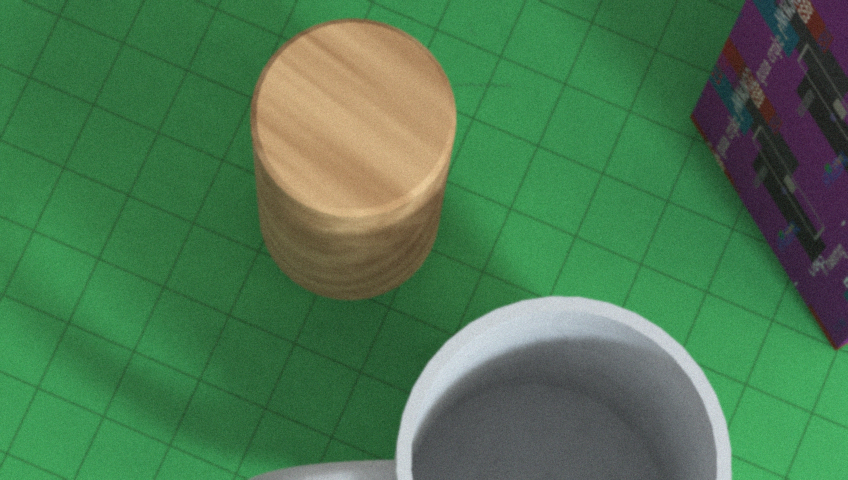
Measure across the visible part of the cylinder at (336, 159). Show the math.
True size ~ 4.2 cm
Endpoints: (254, 159), (450, 159)
Apparent size = 450 - 254 = 196 px
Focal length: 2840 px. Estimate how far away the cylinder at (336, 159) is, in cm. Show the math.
Distance = focal length * true size / apparent size = 2840 * 4.2 / 196 = 60.9 cm
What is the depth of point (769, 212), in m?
0.68
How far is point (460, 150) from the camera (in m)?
0.70
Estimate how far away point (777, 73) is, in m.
0.61
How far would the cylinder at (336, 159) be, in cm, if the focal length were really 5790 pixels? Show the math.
Distance = focal length * true size / apparent size = 5790 * 4.2 / 196 = 124.1 cm
